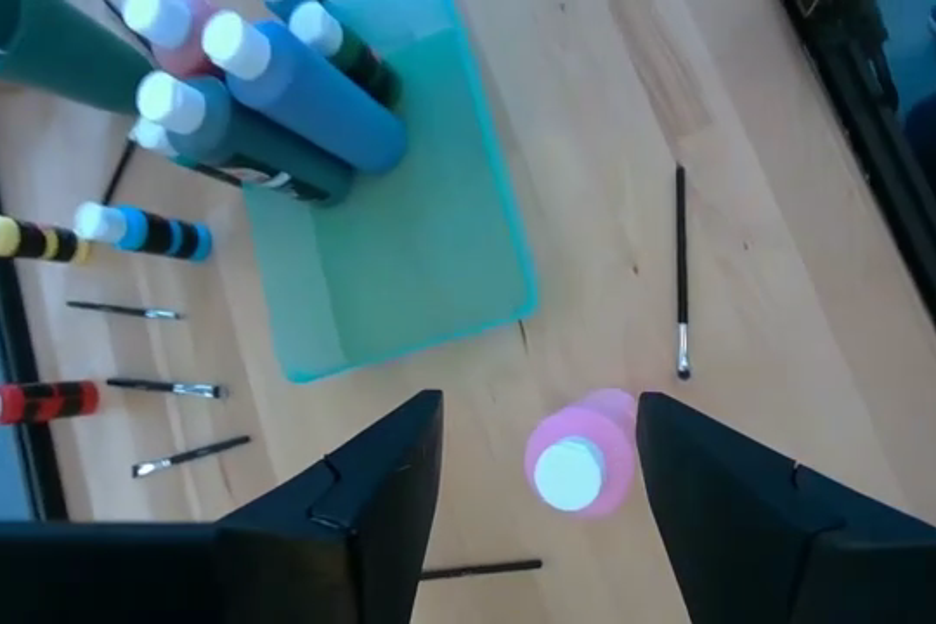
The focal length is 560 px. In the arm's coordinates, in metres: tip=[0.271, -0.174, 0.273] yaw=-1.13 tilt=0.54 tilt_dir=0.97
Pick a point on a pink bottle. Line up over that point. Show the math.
Pink bottle: pixel (579, 453)
Where the gripper would land: (627, 391)
Gap right in the picture: about -0.009 m
Gap up in the picture: about -0.022 m
Picture right, in the arm's axes = (cos(yaw), sin(yaw)) = (cos(-1.13), sin(-1.13)) = (0.427, -0.904)
Picture up, in the arm's axes = (-sin(yaw), cos(yaw)) = (0.904, 0.427)
Move = gap right * picture right + gap up * picture up = -0.009 * (0.427, -0.904) + (-0.022) * (0.904, 0.427) = (-0.024, -0.001) m
Target = tip + move = (0.271, -0.174) + (-0.024, -0.001) = (0.247, -0.175) m
Distance to move = sqrt((-0.024)^2 + (-0.001)^2) = 0.024 m
Lined up to begin with (within 0.02 m)? 0.024 >= 0.02, so no
